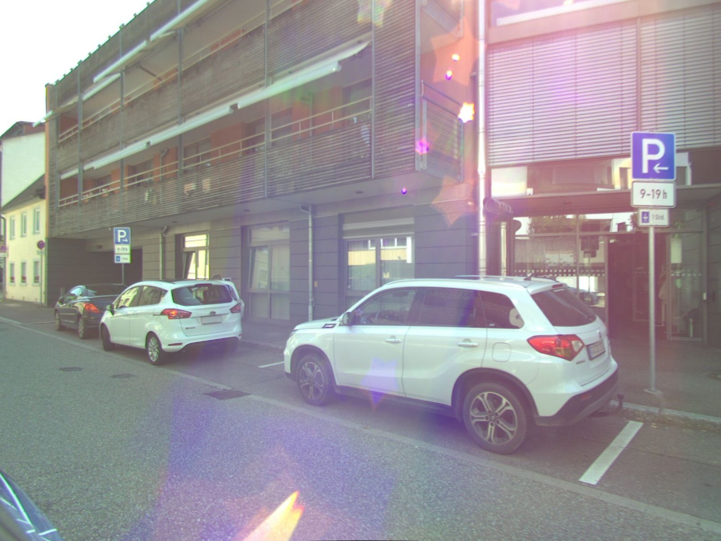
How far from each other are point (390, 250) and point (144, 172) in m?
15.0

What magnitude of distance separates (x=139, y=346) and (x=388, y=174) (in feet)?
19.1

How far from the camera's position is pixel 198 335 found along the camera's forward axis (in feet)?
27.7

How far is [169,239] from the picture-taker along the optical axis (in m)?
17.2

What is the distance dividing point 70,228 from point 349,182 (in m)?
16.4

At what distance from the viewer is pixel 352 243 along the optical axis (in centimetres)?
1136

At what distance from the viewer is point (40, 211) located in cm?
2280

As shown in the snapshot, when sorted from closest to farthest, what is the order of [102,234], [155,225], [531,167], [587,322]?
[587,322], [531,167], [155,225], [102,234]

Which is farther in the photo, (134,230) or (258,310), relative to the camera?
(134,230)

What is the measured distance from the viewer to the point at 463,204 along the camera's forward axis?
9.16 metres

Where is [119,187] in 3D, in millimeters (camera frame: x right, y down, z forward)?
(-10851, -3647, 20419)

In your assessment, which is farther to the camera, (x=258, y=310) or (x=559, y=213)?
(x=258, y=310)

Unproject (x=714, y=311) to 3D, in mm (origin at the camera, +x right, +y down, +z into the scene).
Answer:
(7238, 818, 9073)

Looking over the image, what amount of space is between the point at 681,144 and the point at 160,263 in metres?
16.8

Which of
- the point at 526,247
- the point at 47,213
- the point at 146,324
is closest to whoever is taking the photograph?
the point at 146,324

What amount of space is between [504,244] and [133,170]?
56.3ft

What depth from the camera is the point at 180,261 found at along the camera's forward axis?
56.3 ft

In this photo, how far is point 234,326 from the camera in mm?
8994

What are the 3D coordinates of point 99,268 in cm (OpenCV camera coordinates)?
(-1347, -11, 2350)

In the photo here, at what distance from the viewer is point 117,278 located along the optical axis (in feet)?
79.1

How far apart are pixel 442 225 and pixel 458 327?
5232 millimetres

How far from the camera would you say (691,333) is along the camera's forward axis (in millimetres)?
11087

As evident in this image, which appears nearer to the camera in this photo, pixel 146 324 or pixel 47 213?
pixel 146 324
